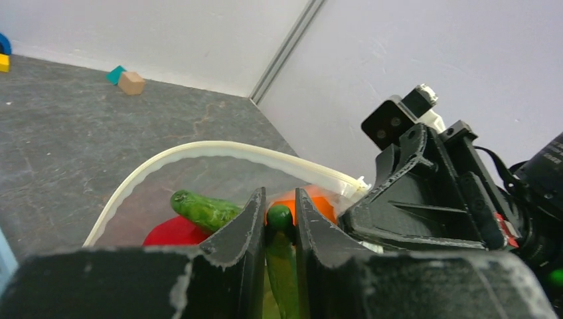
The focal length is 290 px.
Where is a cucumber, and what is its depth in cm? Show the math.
Pixel: (210, 212)
Edge pixels: (195, 224), (209, 197)
Apparent size = sqrt((209 - 195)^2 + (224 - 197)^2) = 30 px
Actual size: about 1.6 cm
Depth = focal length * actual size / apparent size = 290 * 1.6 / 30 = 15.5 cm
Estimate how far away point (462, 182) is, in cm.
18.2
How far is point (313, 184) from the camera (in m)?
0.169
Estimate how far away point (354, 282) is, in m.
0.036
